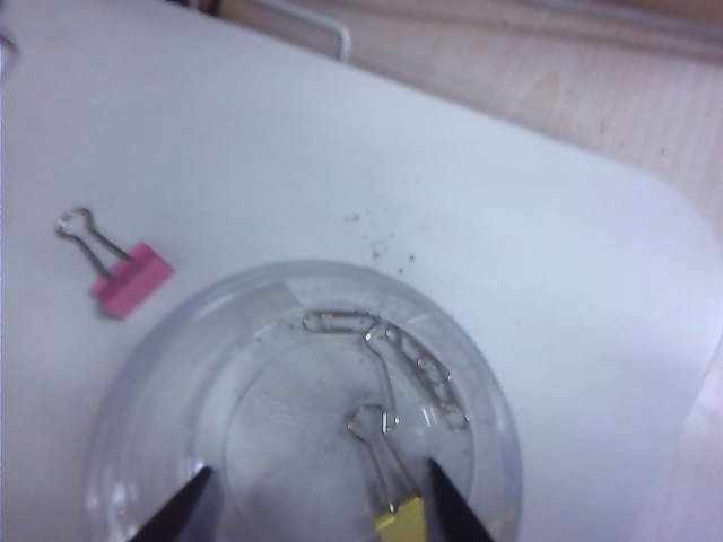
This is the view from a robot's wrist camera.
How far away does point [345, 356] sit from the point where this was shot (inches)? 7.3 inches
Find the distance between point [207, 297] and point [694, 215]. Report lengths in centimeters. 18.9 centimeters
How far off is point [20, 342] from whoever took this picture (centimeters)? 18.9 centimeters
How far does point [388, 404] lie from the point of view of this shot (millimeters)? 180 millimeters
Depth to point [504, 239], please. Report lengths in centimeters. 19.7 centimeters
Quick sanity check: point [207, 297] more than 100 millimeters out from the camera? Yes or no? Yes
